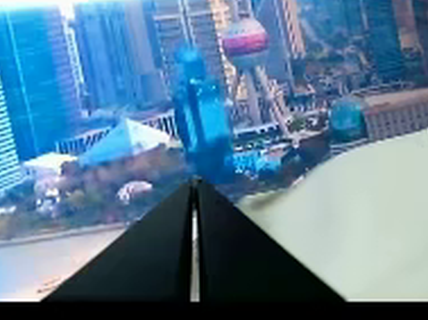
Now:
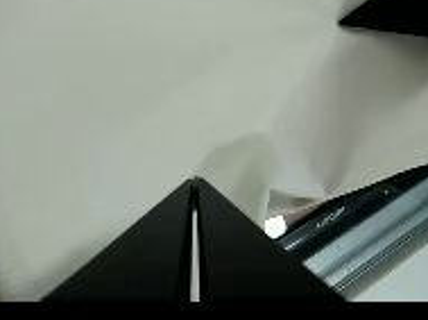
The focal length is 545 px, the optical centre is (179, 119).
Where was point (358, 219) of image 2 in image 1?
out of view
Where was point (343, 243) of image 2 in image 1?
out of view
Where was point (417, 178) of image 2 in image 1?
out of view
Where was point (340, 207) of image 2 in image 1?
out of view
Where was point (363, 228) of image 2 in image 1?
out of view
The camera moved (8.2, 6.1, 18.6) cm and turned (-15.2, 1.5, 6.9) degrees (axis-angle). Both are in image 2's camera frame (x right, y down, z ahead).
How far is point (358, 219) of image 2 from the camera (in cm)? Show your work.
Same point in image 1: out of view, so can't triangulate
Depth ≈ 41.1 cm
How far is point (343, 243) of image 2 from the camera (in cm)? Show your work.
Same point in image 1: out of view, so can't triangulate
Depth ≈ 40.5 cm
